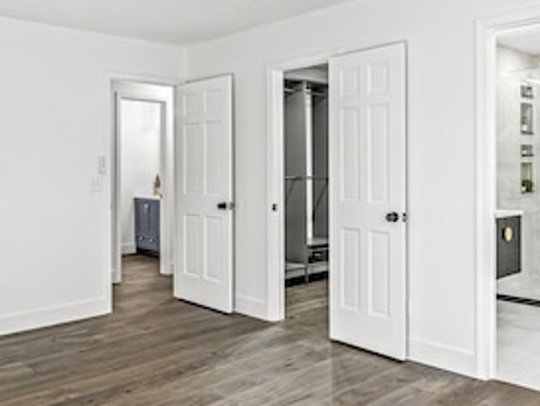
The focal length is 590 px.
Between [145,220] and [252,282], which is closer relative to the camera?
[252,282]

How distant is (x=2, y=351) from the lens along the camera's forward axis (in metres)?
4.13

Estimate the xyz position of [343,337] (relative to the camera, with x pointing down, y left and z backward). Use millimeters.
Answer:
(997, -520, -4525)

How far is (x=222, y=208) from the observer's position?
5357mm

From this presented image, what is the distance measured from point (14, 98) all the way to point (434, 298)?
3.48m

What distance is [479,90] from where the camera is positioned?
3.74 m

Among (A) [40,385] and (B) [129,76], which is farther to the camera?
(B) [129,76]

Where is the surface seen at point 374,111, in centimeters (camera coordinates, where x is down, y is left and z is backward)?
(-64, -71, -424)

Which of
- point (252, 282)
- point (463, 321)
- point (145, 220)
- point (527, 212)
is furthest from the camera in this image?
point (145, 220)

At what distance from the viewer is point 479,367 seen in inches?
151

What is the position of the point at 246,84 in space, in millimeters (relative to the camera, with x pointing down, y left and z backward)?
(-1057, 232, -5232)

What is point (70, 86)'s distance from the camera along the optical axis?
489cm

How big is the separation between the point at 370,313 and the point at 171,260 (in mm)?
3537

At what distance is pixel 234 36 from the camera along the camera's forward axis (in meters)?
5.31

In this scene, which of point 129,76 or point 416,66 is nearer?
point 416,66

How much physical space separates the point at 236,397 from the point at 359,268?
4.72 feet

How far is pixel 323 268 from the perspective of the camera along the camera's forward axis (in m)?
7.16

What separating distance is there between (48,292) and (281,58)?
2761 millimetres

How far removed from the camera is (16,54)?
14.9 ft

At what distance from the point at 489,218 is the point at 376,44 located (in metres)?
1.43

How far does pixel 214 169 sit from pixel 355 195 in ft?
5.00

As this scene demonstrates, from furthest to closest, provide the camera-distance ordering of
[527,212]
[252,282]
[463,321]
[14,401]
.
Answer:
1. [527,212]
2. [252,282]
3. [463,321]
4. [14,401]

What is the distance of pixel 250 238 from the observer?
5.25 metres
